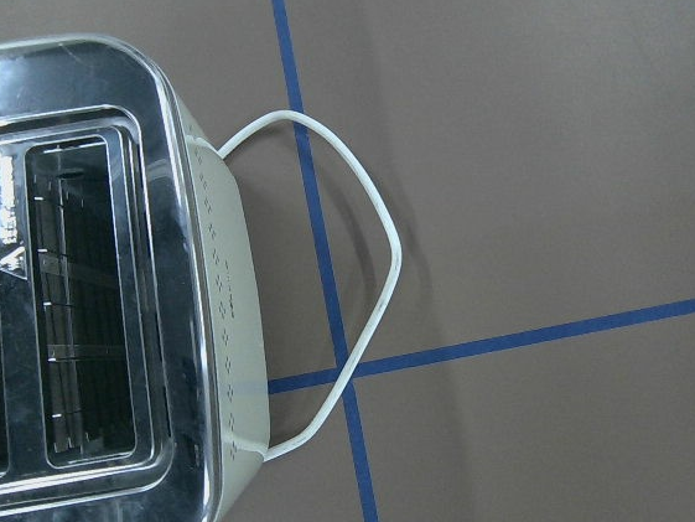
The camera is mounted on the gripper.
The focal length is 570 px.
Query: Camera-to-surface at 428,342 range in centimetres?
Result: 42.5
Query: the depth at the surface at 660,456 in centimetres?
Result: 41.0
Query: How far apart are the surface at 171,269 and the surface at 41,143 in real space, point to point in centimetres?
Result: 8.6
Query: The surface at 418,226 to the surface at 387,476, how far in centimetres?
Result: 18.4
